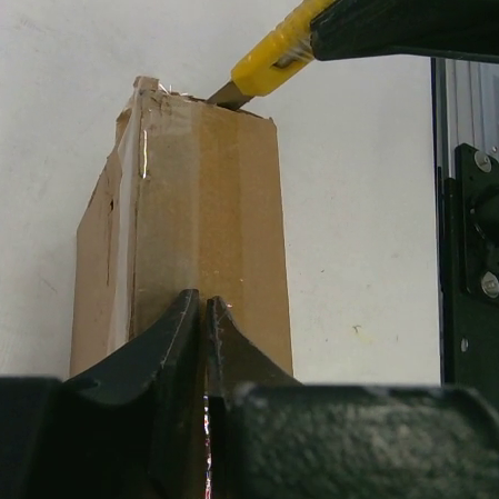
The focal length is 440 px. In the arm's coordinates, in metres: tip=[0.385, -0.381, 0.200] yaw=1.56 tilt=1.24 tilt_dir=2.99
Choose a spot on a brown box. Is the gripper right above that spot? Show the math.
Brown box: pixel (185, 212)
Where the gripper would land: (111, 352)
Gap right in the picture ≈ -0.005 m (measured parallel to the ground, though from here the point appears right of the landing spot)
Gap up in the picture ≈ 0.034 m
Picture right, in the arm's axes = (cos(yaw), sin(yaw)) = (cos(1.56), sin(1.56)) = (0.011, 1.000)
Picture up, in the arm's axes = (-sin(yaw), cos(yaw)) = (-1.000, 0.011)
Move = gap right × picture right + gap up × picture up = -0.005 × (0.011, 1.000) + 0.034 × (-1.000, 0.011) = (-0.034, -0.005) m
Goal = tip + move = (0.385, -0.381) + (-0.034, -0.005) = (0.351, -0.386) m
Length of the move = √((-0.034)² + (-0.005)²) = 0.034 m
Lined up (within 0.02 m)? 0.034 ≥ 0.02, so no
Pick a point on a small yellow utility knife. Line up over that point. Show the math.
Small yellow utility knife: pixel (282, 51)
Where the gripper would land: (111, 352)
Gap right in the picture ≈ 0.015 m
Gap up in the picture ≈ 0.082 m
Picture right, in the arm's axes = (cos(yaw), sin(yaw)) = (cos(1.56), sin(1.56)) = (0.011, 1.000)
Picture up, in the arm's axes = (-sin(yaw), cos(yaw)) = (-1.000, 0.011)
Move = gap right × picture right + gap up × picture up = 0.015 × (0.011, 1.000) + 0.082 × (-1.000, 0.011) = (-0.082, 0.016) m
Goal = tip + move = (0.385, -0.381) + (-0.082, 0.016) = (0.303, -0.365) m
Length of the move = √((-0.082)² + 0.016²) = 0.084 m
Lined up already (within 0.02 m)? 0.084 ≥ 0.02, so no
